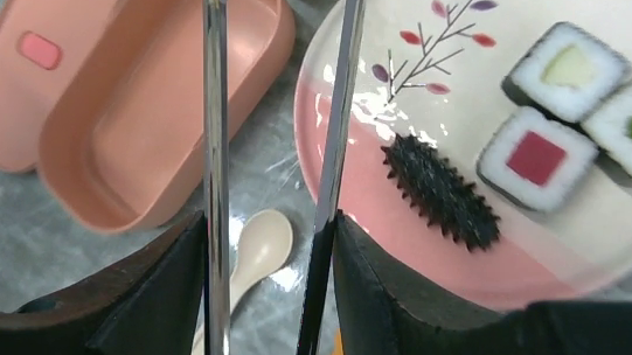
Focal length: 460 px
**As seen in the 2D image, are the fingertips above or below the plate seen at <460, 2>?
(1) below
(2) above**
1

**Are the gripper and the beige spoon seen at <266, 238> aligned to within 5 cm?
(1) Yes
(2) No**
2

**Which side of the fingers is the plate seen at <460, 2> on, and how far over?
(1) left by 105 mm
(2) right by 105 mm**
2

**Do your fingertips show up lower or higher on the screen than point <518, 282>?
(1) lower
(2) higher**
2

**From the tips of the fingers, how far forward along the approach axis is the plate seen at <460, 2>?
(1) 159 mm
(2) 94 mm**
1

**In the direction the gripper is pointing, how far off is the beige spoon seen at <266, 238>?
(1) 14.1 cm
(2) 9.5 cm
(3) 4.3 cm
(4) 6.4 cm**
4

